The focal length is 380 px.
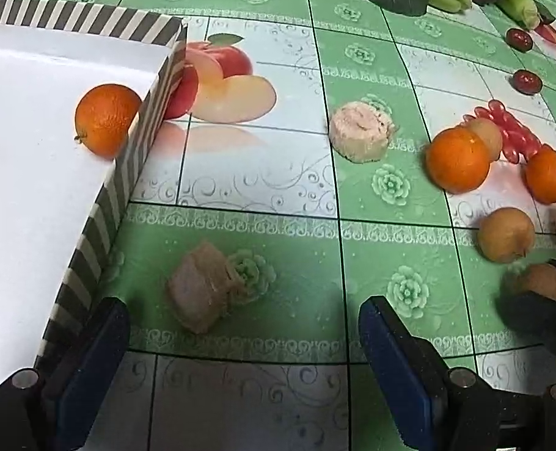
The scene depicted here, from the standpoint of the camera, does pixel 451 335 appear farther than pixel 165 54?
No

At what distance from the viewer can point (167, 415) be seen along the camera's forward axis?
111 mm

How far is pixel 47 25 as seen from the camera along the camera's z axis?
15.3 centimetres

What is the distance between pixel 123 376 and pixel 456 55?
0.930 feet

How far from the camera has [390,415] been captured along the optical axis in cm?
12.1

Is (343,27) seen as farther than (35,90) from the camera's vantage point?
Yes

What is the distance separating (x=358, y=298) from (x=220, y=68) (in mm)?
138

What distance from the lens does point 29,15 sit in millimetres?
147

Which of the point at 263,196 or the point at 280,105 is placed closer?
the point at 263,196

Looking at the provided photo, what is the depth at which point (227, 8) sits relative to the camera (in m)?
0.219

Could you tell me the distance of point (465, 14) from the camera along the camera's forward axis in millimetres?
279

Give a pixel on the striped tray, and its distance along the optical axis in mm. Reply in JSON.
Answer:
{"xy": [115, 193], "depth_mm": 118}

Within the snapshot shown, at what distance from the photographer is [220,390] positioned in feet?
0.387

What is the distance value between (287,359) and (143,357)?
5.0 centimetres

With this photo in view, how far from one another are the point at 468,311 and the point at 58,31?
0.243 metres

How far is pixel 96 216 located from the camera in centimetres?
10.5

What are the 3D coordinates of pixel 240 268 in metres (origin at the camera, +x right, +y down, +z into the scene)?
(-0.014, 0.016, 0.141)

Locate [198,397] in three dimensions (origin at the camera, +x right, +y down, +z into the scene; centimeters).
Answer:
(-2.6, 5.8, 11.5)
